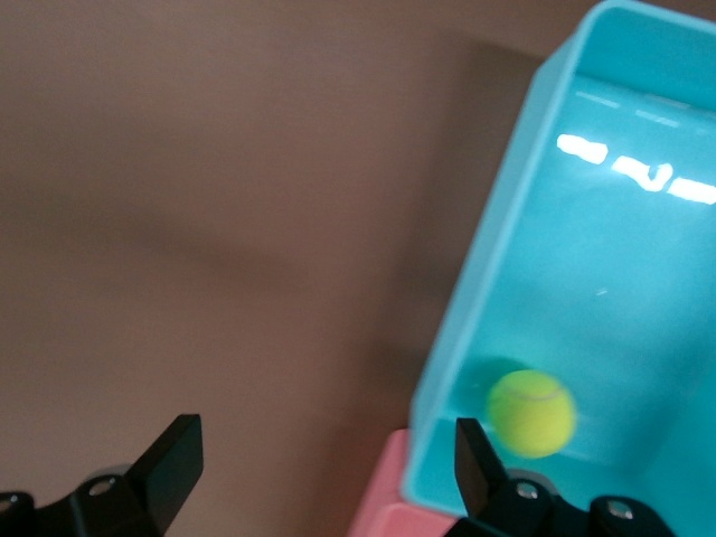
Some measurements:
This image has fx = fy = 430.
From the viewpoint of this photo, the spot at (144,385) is 38.4 cm away.
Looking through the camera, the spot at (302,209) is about 33.6 cm away.
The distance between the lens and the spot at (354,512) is 40.9 cm.
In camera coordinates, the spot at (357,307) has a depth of 35.3 cm.
